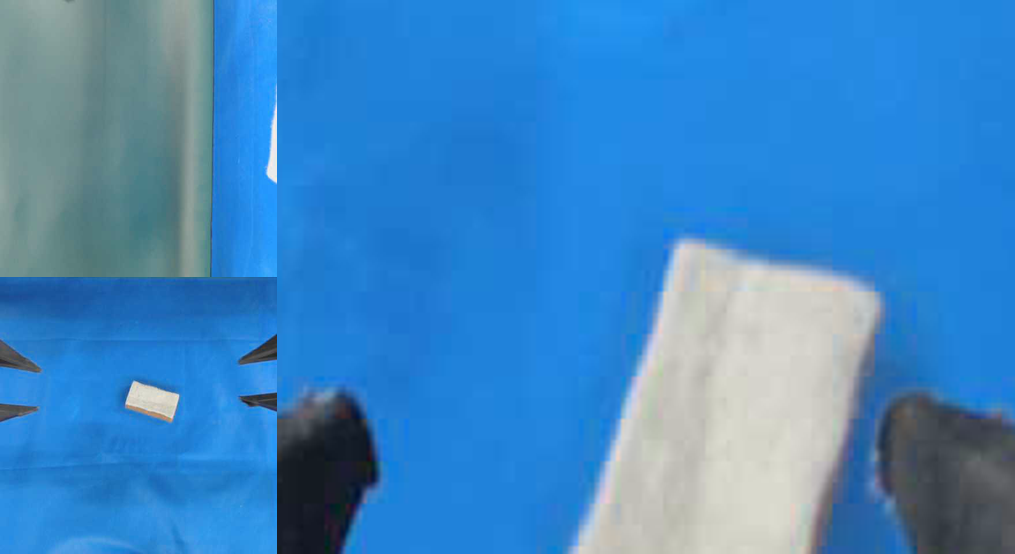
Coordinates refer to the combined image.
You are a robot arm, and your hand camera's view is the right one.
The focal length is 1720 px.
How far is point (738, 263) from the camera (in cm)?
45.1
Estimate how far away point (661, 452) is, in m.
0.418
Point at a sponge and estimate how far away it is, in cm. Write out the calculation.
Position in the image: (722, 462)
Edge pixels: (613, 442), (831, 494)
Size in pixels = √((831 - 613)² + (494 - 442)²) = 224 px
True size ≈ 5.4 cm
Depth = focal length × true size / size in pixels = 1720 × 5.4 / 224 = 41.5 cm
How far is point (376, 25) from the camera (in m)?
0.529
